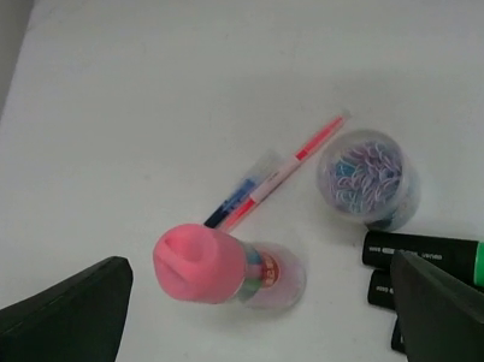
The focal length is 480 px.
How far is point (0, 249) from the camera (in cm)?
51.1
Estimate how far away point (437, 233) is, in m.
0.317
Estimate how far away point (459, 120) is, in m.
0.328
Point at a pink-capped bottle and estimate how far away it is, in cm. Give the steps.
Position in the image: (206, 266)
Opposite edges: (225, 301), (232, 236)
Span in pixels = √((232 − 225)² + (301 − 236)²) = 65 px
Physical span ≈ 3.6 cm
Depth = focal length × physical span / span in pixels = 480 × 3.6 / 65 = 26.6 cm
